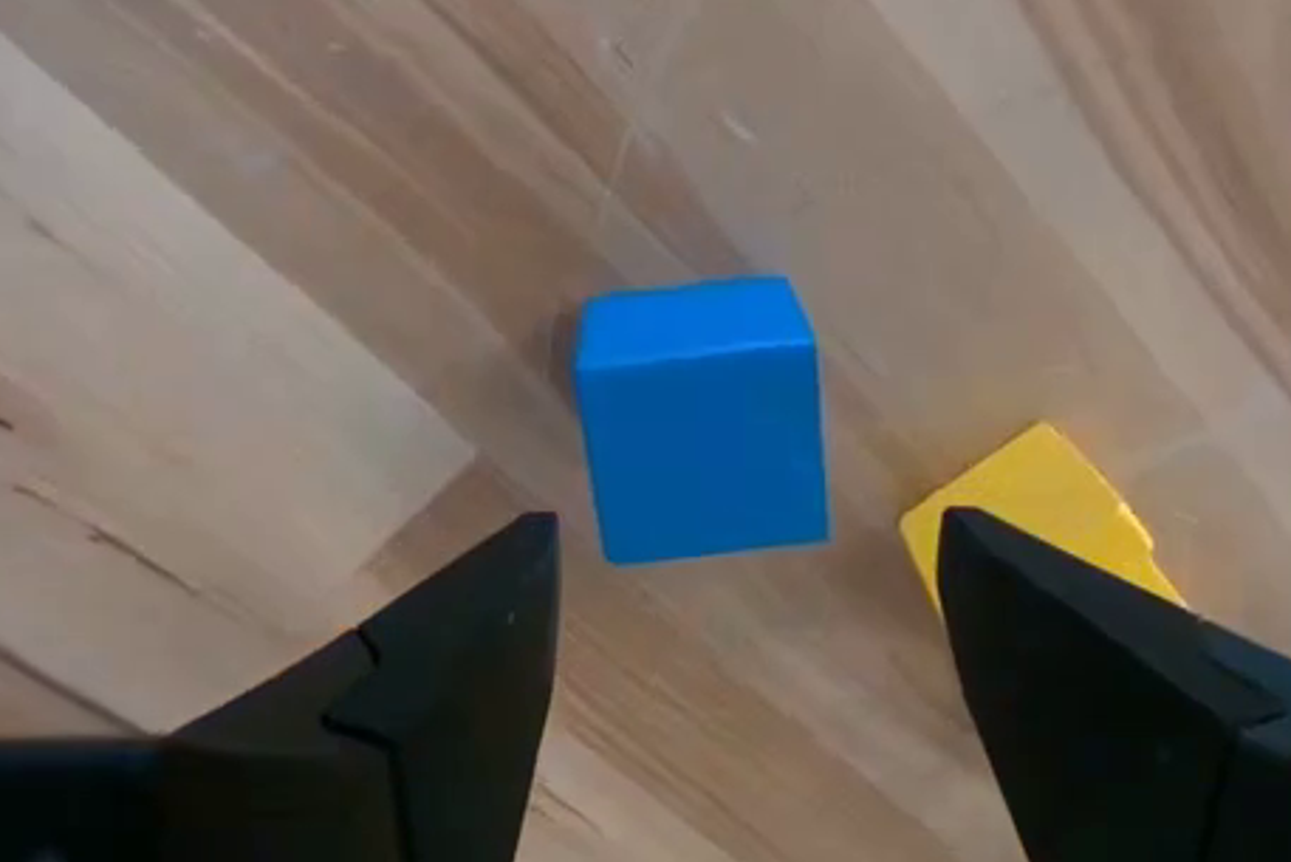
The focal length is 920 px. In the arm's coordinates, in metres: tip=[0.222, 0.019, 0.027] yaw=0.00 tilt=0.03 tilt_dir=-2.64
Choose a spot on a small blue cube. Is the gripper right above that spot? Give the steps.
Small blue cube: pixel (701, 416)
Going straight down, the gripper lands at: (755, 496)
Gap right in the image ≈ -0.007 m
Gap up in the image ≈ 0.011 m
Image right, in the arm's axes = (cos(yaw), sin(yaw)) = (cos(0.00), sin(0.00)) = (1.000, 0.000)
Image up, in the arm's axes = (-sin(yaw), cos(yaw)) = (0.000, 1.000)
Move = gap right × image right + gap up × image up = -0.007 × (1.000, 0.000) + 0.011 × (0.000, 1.000) = (-0.007, 0.011) m
Goal = tip + move = (0.222, 0.019) + (-0.007, 0.011) = (0.215, 0.030) m
Length of the move = √((-0.007)² + 0.011²) = 0.013 m
Lined up (within 0.02 m)? 0.013 < 0.02, so yes
